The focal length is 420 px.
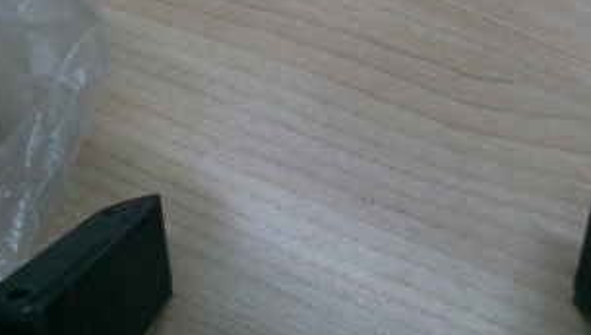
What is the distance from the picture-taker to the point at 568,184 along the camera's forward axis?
10.2cm

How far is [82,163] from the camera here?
120 millimetres

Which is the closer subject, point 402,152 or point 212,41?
point 402,152

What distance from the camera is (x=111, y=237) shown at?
0.072 m

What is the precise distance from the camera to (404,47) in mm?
125

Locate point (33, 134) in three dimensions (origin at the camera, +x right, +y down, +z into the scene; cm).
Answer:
(-6.1, -0.8, 10.5)

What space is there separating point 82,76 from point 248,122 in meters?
0.050

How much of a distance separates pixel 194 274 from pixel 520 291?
78 mm

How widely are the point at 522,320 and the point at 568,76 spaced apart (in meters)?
0.072

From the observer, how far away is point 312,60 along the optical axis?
0.413ft

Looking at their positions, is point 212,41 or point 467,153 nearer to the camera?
point 467,153

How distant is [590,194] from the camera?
0.100 m

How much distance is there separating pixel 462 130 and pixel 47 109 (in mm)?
108

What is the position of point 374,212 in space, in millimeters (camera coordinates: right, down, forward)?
(20, 11, 104)

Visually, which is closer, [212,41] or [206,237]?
[206,237]

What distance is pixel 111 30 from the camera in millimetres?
140

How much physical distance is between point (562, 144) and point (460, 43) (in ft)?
0.137

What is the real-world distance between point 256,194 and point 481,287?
0.060 metres

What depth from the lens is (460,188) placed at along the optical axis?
0.343 feet

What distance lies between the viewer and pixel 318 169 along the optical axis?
0.363 ft

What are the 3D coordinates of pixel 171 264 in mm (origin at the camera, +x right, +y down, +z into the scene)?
(-30, 24, 104)
